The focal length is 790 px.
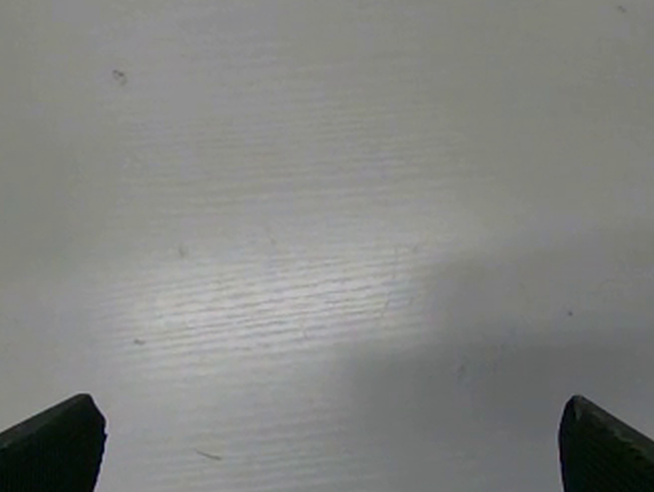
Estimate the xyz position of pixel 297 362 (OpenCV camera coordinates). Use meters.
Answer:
(-0.012, 0.050, 0.334)

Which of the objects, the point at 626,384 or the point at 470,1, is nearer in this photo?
the point at 626,384

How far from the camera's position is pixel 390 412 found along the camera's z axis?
327mm

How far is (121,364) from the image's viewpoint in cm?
34.4

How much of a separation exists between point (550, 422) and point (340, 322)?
0.318 feet

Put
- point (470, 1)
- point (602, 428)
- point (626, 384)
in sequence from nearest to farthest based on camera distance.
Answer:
point (602, 428), point (626, 384), point (470, 1)

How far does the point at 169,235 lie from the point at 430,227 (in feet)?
0.37

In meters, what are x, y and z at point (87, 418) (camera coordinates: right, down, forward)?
(-0.043, 0.031, 0.141)

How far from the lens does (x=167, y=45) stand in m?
0.35

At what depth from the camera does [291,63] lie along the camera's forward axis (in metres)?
0.34

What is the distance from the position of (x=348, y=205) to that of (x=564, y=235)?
0.09m

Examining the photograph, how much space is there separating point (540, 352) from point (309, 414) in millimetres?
100

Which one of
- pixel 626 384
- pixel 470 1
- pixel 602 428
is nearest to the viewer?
pixel 602 428

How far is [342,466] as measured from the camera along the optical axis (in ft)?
1.07

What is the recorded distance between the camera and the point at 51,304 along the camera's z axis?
1.150 ft

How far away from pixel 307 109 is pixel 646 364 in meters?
0.18

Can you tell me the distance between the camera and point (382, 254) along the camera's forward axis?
0.33m

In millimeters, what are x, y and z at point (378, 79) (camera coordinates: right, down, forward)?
(22, -69, 338)

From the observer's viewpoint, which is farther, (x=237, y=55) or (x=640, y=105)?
(x=237, y=55)

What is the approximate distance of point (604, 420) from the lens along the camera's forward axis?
4.85 inches

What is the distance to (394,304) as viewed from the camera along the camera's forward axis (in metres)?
0.33

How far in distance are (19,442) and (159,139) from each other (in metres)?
0.25
